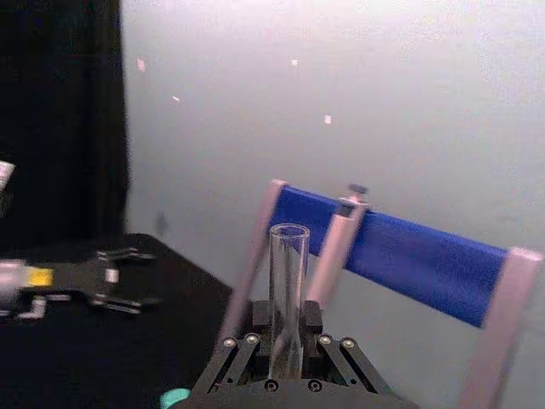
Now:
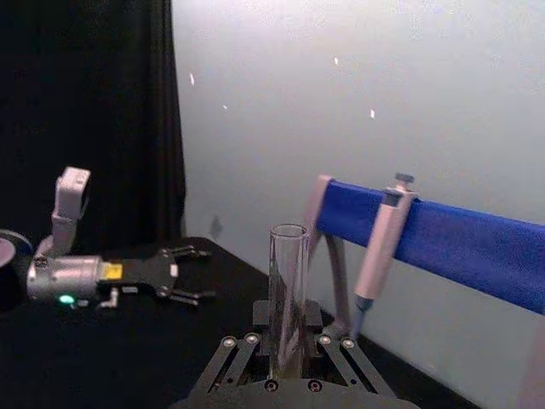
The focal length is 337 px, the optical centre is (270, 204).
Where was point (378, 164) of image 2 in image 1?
[332, 170]
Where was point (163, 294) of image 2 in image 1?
[98, 302]
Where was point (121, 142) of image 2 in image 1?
[57, 127]
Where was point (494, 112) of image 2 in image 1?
[444, 128]
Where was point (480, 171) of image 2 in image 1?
[429, 184]
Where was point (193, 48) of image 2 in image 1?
[144, 33]
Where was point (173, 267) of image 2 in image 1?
[110, 271]
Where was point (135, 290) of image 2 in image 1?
[65, 298]
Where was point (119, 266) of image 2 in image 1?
[46, 271]
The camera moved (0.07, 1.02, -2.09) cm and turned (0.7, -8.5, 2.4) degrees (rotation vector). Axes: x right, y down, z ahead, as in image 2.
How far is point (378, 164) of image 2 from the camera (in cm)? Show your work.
Match in image 1: (332, 170)
Lens distortion: small
With the camera's turn undone = (332, 170) rotated by (-0.7, 8.5, -2.4) degrees = (384, 169)
Shift in x = 384 - 378 = 6 px, too small to triangulate
Depth ~ 51.1 cm
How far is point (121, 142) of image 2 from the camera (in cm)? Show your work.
Match in image 1: (57, 127)
Lens distortion: small
With the camera's turn undone = (57, 127) rotated by (-0.7, 8.5, -2.4) degrees = (119, 144)
Shift in x = 119 - 121 = -2 px, too small to triangulate
Depth ~ 98.9 cm
